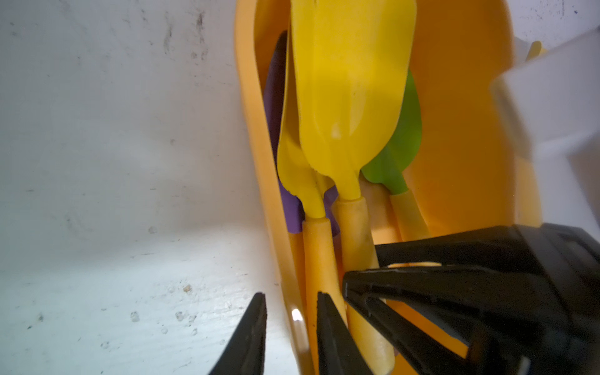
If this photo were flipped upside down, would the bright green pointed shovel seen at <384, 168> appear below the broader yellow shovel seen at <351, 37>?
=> no
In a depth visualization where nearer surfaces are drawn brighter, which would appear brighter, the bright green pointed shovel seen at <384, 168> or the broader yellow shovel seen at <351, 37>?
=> the broader yellow shovel
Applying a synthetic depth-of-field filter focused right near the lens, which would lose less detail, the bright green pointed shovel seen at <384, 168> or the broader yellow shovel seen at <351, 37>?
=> the broader yellow shovel
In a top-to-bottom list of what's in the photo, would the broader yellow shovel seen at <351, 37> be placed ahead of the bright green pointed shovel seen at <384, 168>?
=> yes
